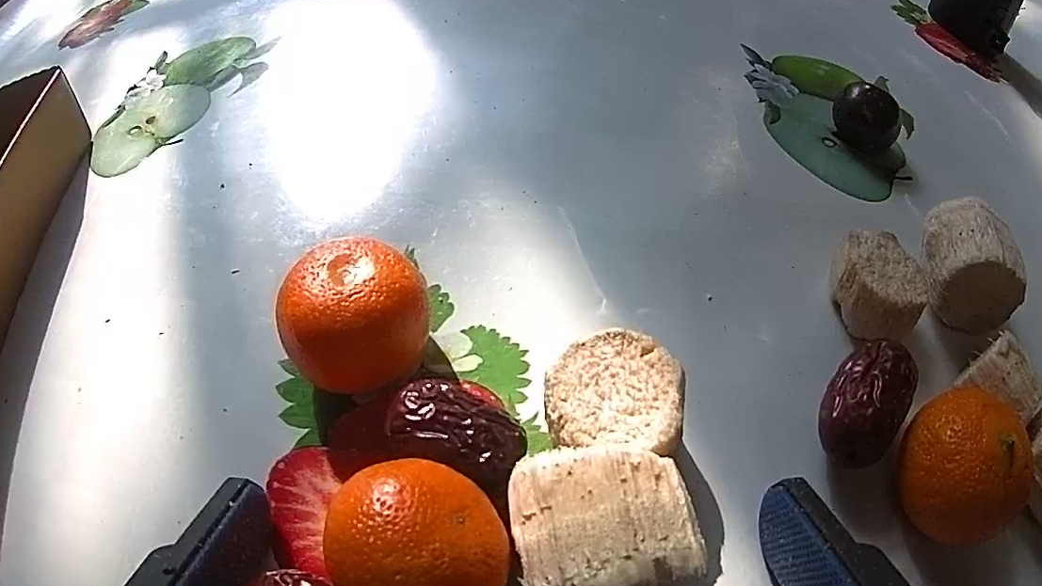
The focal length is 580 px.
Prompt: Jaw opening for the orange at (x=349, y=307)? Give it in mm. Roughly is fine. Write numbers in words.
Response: Thirty-two millimetres

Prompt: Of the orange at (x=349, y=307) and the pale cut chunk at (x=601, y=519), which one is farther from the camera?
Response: The orange

